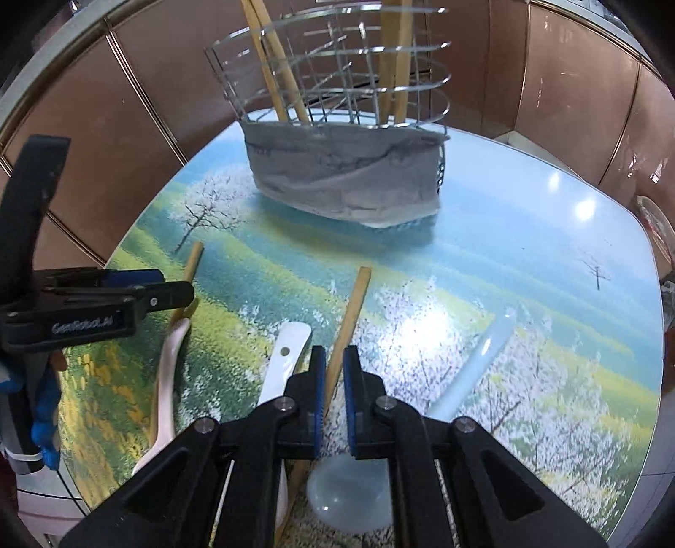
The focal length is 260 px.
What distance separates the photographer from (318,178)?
0.130 metres

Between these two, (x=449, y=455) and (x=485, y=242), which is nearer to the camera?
(x=449, y=455)

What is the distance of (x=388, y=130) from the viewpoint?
9.9 cm

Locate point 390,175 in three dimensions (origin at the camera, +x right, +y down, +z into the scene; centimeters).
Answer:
(2.7, -5.3, 11.6)

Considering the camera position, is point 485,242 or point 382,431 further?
point 485,242

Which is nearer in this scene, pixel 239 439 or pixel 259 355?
pixel 239 439

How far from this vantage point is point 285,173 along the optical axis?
0.140m

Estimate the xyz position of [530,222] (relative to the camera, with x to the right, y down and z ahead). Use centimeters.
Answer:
(14.9, -4.6, 15.2)

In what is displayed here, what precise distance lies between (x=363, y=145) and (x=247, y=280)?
0.117m

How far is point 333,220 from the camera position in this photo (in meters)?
0.184

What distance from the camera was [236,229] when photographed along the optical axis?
7.85 inches

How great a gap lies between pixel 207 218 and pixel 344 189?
152 mm

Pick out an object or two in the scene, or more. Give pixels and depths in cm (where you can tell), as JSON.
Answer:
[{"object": "table", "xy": [527, 236], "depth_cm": 14.8}, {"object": "pink spoon", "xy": [167, 380], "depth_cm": 13.4}, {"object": "pale blue spoon", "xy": [473, 380], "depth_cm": 11.6}, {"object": "white spoon", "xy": [285, 354], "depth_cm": 13.6}, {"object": "wire utensil holder", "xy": [338, 97]}]

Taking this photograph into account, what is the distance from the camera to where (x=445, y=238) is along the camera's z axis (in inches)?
6.29

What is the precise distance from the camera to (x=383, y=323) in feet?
0.464

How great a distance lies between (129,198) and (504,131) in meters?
1.206

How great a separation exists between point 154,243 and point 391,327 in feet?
0.794

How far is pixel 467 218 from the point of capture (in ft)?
0.537
